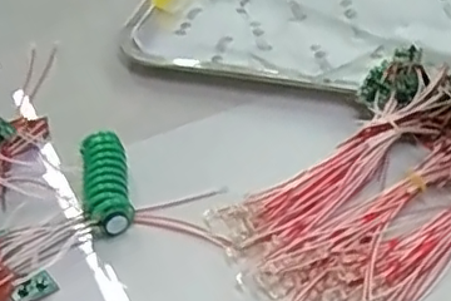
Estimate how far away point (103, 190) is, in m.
0.477
